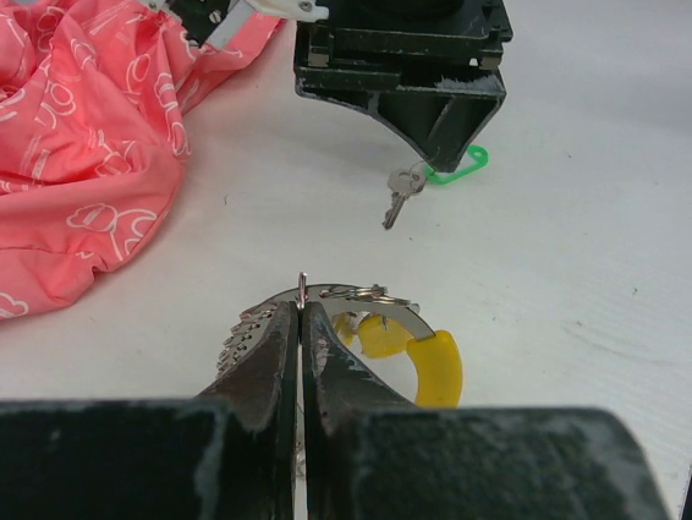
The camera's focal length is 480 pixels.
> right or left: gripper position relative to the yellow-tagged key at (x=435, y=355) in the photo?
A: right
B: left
B: left
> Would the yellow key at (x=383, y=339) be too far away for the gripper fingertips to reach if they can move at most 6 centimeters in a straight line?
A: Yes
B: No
B: No
